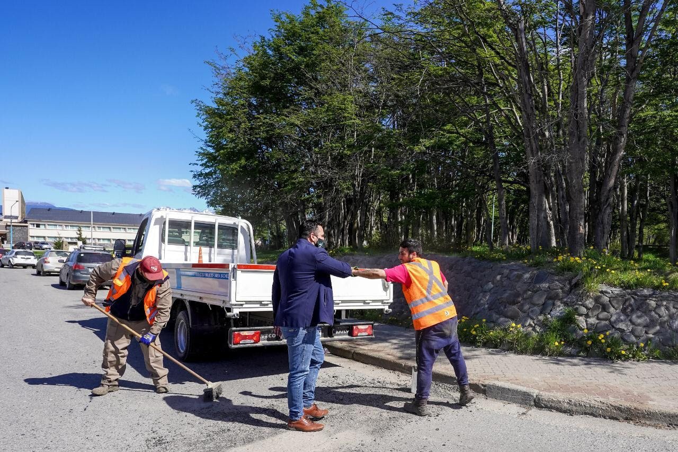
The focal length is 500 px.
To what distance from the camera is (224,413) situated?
514 centimetres

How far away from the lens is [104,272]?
6.41m

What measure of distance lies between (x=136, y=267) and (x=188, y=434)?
224 centimetres

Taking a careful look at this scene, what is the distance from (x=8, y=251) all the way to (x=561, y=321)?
43447mm

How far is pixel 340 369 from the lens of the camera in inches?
289

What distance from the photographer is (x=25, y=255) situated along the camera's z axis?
36.8 meters

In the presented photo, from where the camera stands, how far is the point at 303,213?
25.5 m

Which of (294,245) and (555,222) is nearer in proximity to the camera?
(294,245)

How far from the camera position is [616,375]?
6273 millimetres

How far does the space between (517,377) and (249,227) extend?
6.03m

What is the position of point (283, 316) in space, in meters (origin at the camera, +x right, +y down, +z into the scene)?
(-0.52, 0.85, 4.68)

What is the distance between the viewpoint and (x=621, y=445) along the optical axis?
14.4 feet

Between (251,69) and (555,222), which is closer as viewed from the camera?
(555,222)

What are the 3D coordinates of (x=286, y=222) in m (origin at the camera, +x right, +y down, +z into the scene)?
(-3.08, -0.22, 29.61)

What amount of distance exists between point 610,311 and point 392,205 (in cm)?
1001

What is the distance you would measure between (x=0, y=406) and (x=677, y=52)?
14.9 meters

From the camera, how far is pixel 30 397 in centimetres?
561

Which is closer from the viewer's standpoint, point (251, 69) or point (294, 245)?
point (294, 245)

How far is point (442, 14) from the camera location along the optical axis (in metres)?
12.1

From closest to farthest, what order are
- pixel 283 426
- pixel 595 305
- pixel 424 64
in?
pixel 283 426 → pixel 595 305 → pixel 424 64

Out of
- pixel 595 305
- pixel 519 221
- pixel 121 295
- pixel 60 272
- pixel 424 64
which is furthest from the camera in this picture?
pixel 519 221

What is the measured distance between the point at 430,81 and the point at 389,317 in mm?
5988

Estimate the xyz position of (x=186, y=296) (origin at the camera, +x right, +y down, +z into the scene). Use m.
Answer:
(-2.27, 1.05, 7.45)
